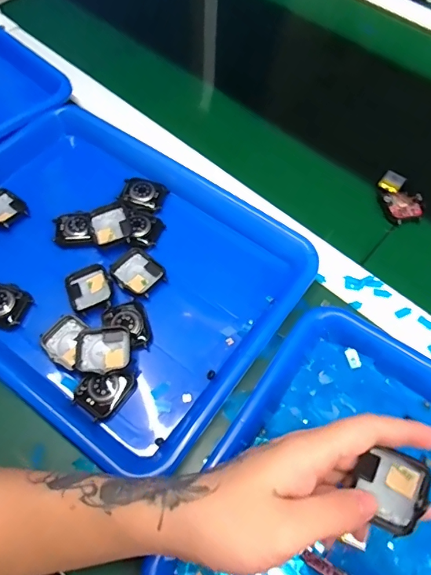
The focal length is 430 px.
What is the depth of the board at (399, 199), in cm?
43.9
